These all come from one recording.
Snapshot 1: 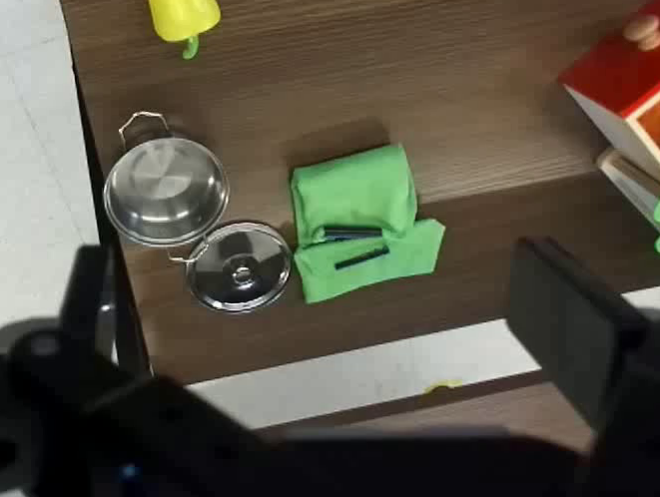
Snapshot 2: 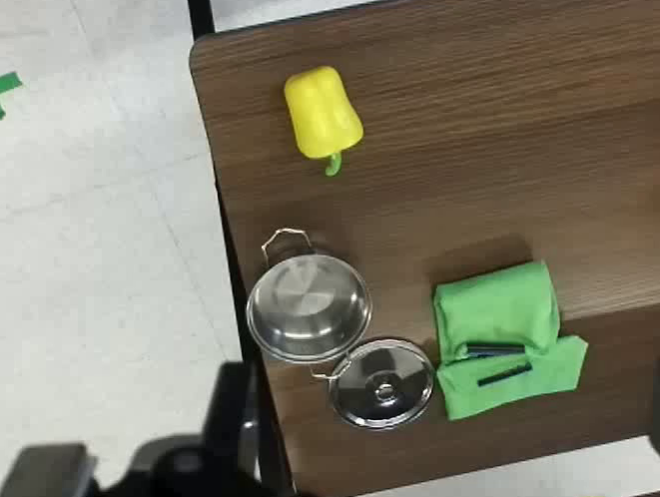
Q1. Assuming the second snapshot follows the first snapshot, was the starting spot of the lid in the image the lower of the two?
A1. no

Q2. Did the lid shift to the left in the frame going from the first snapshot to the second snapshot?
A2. no

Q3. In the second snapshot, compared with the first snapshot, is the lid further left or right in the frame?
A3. right

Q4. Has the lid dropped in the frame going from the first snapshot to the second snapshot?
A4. yes

